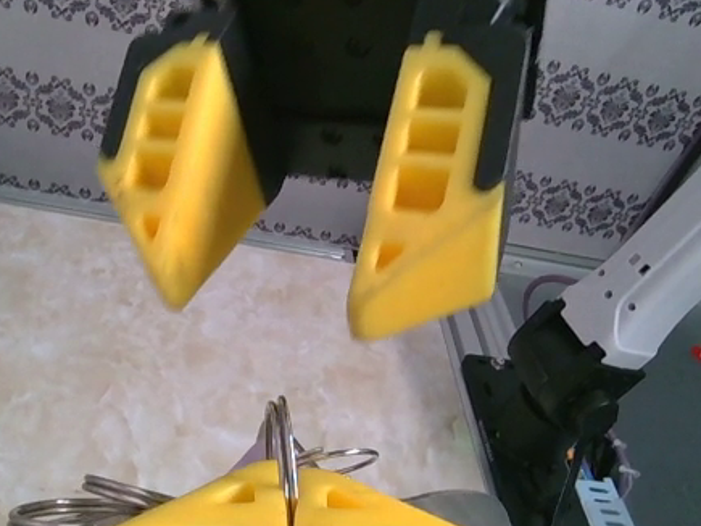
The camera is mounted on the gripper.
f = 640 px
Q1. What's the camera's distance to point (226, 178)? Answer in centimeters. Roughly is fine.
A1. 16

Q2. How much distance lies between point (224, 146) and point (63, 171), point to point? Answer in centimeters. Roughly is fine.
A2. 64

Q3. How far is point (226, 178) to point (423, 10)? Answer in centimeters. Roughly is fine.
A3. 6

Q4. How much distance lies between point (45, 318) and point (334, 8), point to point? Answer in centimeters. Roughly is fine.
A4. 47

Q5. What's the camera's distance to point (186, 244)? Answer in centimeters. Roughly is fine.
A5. 14

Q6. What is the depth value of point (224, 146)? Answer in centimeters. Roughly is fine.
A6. 16

